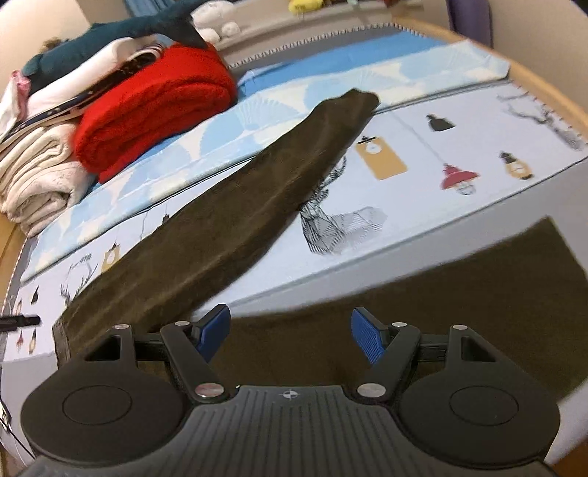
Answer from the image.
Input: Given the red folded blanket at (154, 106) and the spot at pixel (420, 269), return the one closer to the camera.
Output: spot at pixel (420, 269)
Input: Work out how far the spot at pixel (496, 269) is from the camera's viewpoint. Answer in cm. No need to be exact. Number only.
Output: 28
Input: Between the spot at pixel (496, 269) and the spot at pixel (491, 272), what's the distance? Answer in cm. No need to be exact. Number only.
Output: 1
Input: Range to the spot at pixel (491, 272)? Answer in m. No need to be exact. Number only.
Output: 0.29
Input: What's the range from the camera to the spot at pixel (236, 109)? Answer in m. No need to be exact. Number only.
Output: 0.71
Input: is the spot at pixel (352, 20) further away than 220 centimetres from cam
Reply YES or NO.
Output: NO.
